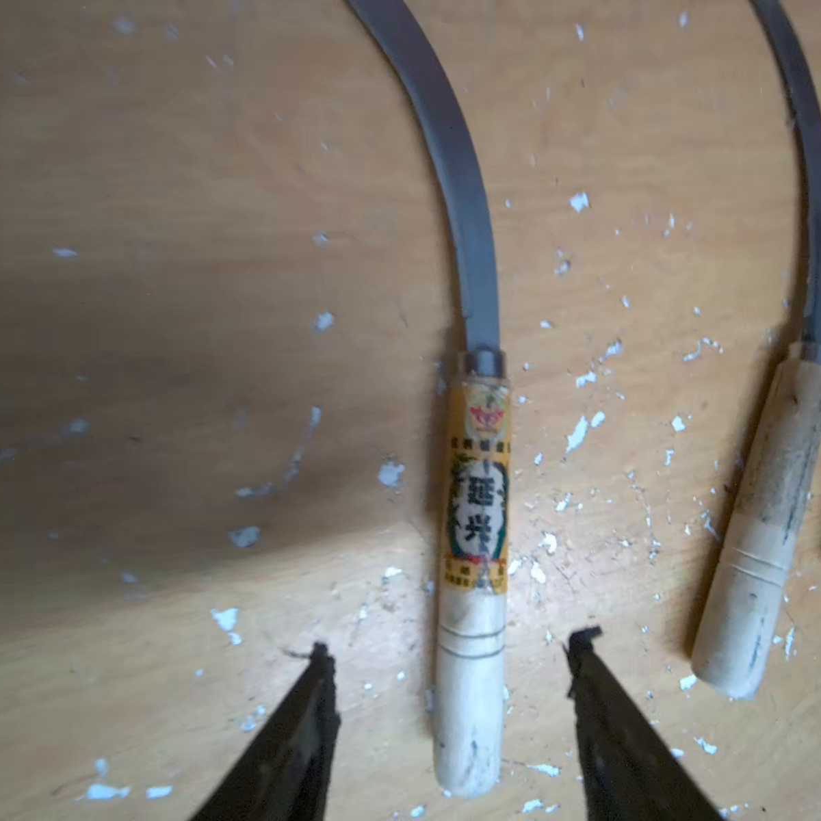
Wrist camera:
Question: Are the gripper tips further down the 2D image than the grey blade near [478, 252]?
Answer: Yes.

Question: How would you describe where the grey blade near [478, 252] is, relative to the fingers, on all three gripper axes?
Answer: 11 mm to the right, 63 mm up, 106 mm forward.

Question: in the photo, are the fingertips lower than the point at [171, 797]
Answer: No.

